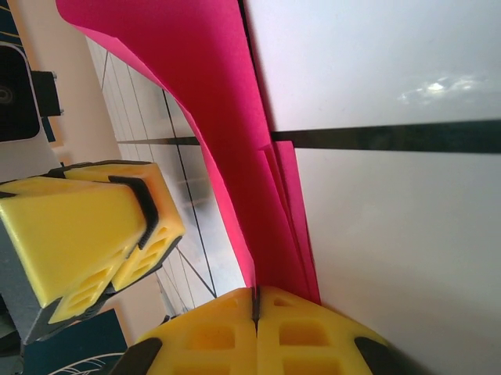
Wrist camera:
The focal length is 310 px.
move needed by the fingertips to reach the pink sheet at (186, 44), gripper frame Left: 19 mm / up: 71 mm / forward: 20 mm.
